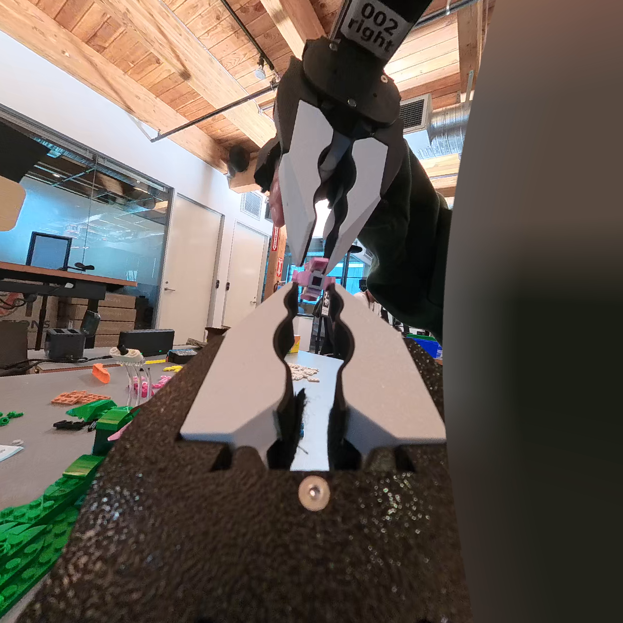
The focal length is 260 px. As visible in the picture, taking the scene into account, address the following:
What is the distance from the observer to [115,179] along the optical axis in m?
3.390

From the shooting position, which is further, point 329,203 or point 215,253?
point 215,253

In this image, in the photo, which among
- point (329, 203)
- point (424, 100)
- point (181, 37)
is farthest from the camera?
point (181, 37)

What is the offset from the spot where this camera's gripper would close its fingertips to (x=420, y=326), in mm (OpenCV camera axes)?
(141, 34, 188)

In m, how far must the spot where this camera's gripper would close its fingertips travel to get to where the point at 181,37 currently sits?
3.796

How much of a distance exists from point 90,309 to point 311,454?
2096 mm

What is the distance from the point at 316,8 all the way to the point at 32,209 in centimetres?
344.5

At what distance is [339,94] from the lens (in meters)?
0.166

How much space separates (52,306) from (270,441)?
4402mm

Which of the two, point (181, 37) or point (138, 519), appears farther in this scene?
point (181, 37)

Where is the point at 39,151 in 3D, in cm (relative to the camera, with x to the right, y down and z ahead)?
(-121.9, -71.5, 117.0)

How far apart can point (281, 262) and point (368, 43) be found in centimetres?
412.6

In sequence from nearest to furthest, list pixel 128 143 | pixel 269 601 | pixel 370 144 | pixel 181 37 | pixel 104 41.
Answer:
1. pixel 269 601
2. pixel 370 144
3. pixel 181 37
4. pixel 104 41
5. pixel 128 143

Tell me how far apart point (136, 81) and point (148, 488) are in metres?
4.908

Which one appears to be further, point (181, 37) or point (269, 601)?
point (181, 37)

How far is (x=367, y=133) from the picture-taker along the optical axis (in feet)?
0.578

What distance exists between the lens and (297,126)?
15.6 centimetres

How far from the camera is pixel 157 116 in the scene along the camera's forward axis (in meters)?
3.565

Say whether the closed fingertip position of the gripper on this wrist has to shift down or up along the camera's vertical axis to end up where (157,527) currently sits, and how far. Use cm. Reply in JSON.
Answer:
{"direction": "down", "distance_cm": 5.2}

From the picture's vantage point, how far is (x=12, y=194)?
1196mm

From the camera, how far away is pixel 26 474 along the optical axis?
19.3cm

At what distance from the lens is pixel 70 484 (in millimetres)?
171

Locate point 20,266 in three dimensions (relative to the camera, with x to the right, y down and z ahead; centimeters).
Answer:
(-133.9, -20.7, 120.4)

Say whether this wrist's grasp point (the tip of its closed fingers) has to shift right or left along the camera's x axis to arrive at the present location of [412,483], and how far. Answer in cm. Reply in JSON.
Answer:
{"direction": "right", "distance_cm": 2.0}

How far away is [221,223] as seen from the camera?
478.5 cm

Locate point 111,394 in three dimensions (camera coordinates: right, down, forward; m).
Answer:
(-0.273, 0.113, 0.357)

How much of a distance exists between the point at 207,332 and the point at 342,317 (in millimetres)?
763
